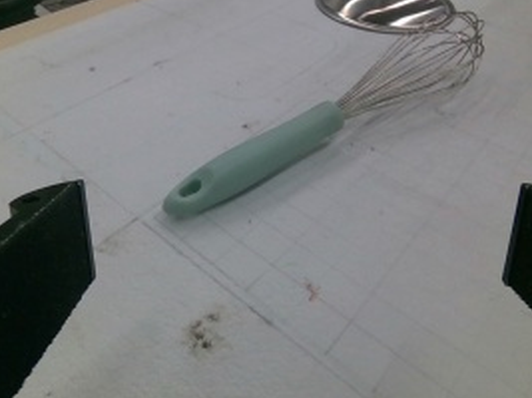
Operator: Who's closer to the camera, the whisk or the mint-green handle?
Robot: The mint-green handle
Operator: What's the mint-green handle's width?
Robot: 0.9 in
